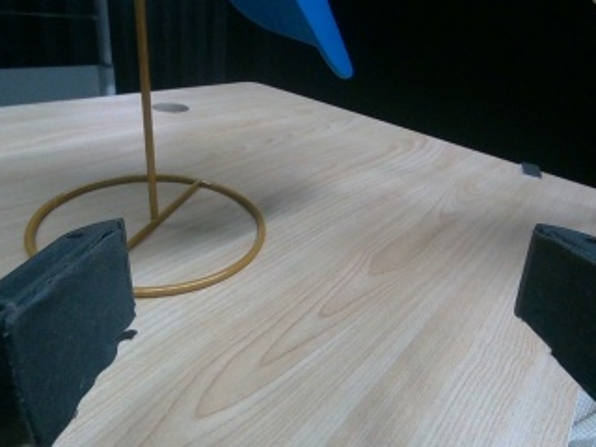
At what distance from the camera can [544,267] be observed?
86mm

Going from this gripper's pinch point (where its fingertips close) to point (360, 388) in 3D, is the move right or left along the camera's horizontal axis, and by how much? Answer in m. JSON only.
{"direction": "right", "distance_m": 0.023}

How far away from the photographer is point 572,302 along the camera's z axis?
0.079m

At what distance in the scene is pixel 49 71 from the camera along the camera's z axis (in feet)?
5.211

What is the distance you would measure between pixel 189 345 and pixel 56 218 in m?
0.155

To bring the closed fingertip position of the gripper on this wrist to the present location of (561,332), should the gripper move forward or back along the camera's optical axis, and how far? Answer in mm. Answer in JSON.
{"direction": "back", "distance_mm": 31}

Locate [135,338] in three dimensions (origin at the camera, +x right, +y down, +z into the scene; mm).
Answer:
(-81, 57, 198)

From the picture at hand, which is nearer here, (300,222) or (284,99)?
(300,222)

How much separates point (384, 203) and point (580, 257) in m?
0.301

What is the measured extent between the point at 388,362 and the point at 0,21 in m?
1.993

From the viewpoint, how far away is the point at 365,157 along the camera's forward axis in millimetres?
484

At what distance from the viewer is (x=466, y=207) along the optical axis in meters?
0.393

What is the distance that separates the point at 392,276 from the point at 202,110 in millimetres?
401

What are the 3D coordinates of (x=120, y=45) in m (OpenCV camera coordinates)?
(-0.956, -0.956, 2.137)

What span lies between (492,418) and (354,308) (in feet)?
0.286

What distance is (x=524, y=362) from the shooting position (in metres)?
0.221

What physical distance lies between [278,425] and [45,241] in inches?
7.53

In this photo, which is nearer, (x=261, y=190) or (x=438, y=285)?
(x=438, y=285)

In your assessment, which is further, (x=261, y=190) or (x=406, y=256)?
(x=261, y=190)

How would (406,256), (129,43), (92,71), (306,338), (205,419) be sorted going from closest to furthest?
(205,419)
(306,338)
(406,256)
(92,71)
(129,43)

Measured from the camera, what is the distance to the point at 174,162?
39.3 cm

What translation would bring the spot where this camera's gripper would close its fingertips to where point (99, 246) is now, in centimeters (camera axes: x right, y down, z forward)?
(-4.4, -0.3, -3.8)

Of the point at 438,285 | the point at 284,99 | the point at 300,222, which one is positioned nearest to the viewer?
the point at 438,285

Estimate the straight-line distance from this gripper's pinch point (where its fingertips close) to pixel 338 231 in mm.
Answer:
206

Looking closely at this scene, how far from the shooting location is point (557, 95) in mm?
782

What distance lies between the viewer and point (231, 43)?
1605 mm

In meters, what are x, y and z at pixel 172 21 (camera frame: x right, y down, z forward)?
(-0.726, -1.168, 2.307)
